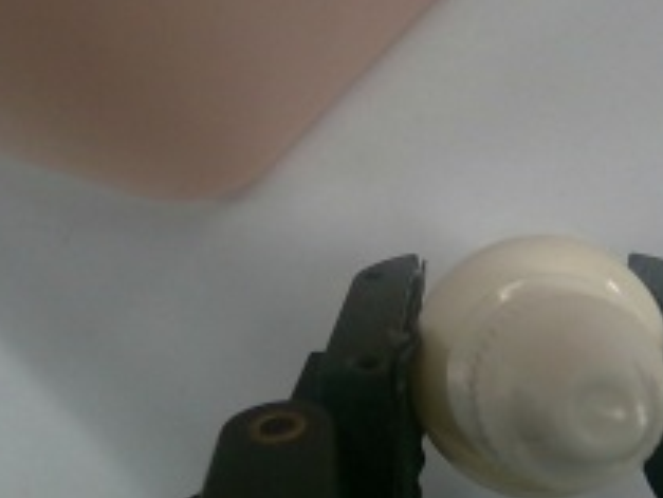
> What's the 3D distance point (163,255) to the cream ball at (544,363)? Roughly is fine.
Straight line: 9 centimetres.
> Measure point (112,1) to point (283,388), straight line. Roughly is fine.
roughly 8 centimetres
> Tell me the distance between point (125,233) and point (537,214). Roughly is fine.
8 centimetres
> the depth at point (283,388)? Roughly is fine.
Around 14 centimetres.
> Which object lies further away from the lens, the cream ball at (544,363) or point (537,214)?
It's point (537,214).
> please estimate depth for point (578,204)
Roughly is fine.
Looks like 13 centimetres.
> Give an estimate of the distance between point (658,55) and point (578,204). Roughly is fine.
Approximately 3 centimetres.
